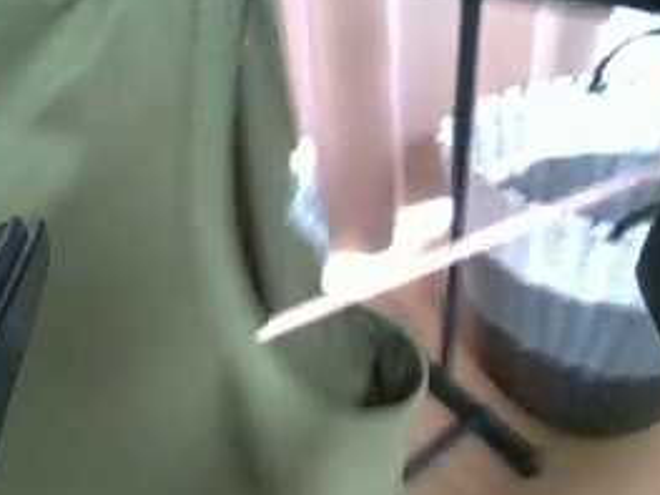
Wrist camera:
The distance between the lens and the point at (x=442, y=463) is 133.1 cm.
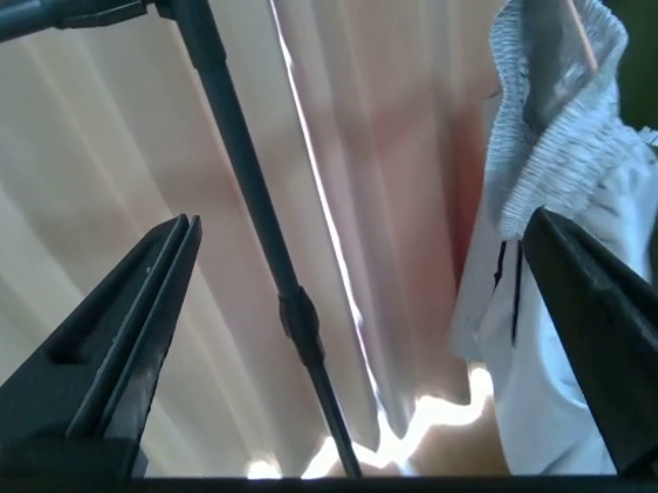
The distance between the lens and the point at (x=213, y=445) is 89.4 cm.
